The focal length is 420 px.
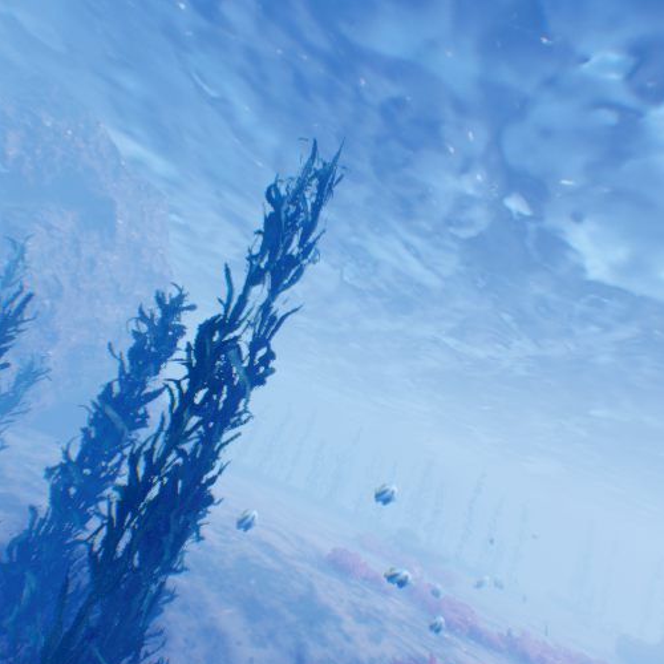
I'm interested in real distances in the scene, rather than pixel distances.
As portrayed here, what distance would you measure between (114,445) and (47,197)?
1545 centimetres

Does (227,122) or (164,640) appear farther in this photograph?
(227,122)

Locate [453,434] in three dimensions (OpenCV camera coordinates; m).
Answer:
(14.64, 12.51, 50.08)

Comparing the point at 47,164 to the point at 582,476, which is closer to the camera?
the point at 47,164

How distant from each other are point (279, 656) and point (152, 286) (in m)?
18.6

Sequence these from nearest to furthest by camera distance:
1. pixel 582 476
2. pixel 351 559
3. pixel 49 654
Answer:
pixel 49 654, pixel 351 559, pixel 582 476

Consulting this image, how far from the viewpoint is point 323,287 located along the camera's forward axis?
25.4 meters

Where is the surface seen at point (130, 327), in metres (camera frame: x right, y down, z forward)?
(-10.07, -0.15, 21.56)

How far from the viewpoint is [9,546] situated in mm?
6669

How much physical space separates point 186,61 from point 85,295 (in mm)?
10493

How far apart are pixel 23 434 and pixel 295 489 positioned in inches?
1136

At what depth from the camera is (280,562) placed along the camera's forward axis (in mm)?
12962

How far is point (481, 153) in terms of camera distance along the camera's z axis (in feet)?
40.2

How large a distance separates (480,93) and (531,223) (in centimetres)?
484

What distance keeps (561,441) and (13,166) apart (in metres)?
39.3

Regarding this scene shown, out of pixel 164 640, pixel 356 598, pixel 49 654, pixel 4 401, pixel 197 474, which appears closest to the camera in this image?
pixel 49 654

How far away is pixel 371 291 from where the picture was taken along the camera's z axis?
23.2 meters

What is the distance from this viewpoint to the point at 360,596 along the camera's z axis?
41.6ft

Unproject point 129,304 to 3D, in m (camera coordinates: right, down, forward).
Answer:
(-10.01, -1.26, 21.35)

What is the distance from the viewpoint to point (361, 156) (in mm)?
14287

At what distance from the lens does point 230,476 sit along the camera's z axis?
3154 centimetres

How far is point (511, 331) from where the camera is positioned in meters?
20.9

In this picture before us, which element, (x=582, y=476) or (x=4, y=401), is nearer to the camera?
(x=4, y=401)
